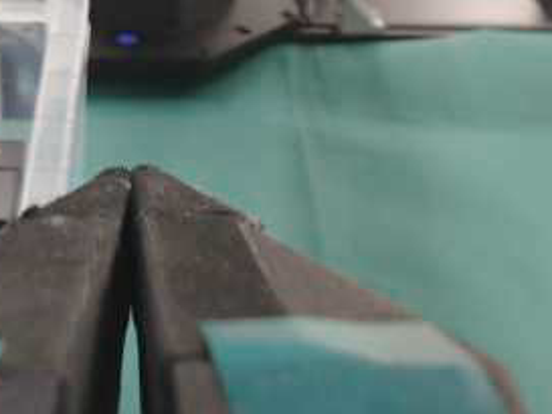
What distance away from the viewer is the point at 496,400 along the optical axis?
6.7 centimetres

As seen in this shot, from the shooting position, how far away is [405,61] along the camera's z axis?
743 millimetres

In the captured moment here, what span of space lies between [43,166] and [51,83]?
5.0 cm

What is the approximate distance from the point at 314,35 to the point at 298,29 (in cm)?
1.0

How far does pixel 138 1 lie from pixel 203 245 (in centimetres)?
63.6

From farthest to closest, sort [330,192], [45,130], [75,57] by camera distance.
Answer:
1. [330,192]
2. [75,57]
3. [45,130]

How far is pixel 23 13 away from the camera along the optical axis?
48.2cm

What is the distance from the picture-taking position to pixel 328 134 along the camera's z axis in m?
0.695

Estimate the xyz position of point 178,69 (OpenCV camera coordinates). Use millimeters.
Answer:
(-53, -76, 712)

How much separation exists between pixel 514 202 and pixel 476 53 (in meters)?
0.123

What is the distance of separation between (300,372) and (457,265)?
7.0 cm

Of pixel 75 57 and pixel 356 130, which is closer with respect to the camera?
pixel 75 57

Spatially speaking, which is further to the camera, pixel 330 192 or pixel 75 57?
pixel 330 192

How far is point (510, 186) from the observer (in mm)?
677

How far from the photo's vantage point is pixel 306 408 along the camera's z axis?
2.62 inches

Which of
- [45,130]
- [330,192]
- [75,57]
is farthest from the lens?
[330,192]

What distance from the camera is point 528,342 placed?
0.393 feet

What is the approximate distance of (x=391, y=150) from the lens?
691 millimetres

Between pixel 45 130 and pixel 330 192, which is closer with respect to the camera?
pixel 45 130

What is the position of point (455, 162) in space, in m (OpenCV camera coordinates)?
(0.093, -0.023, 0.689)

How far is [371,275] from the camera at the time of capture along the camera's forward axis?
609 millimetres

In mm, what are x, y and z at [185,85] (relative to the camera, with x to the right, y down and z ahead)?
(-50, -67, 715)

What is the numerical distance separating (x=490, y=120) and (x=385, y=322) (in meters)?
0.657
